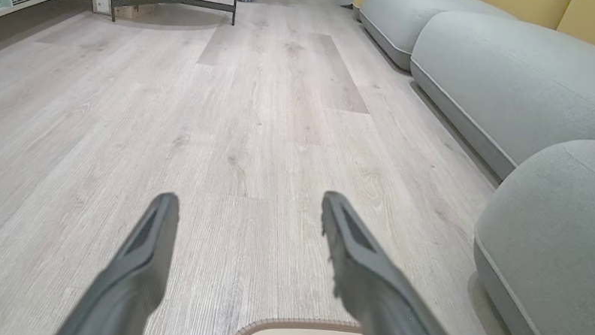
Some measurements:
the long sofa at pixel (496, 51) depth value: 1.3 metres
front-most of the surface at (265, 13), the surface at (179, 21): the surface at (179, 21)
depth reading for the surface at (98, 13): 2.1 metres
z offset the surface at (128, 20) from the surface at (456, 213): 1.0 metres
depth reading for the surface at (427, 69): 1.7 metres
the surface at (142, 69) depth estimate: 1.5 metres
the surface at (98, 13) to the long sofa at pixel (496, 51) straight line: 2.1 metres
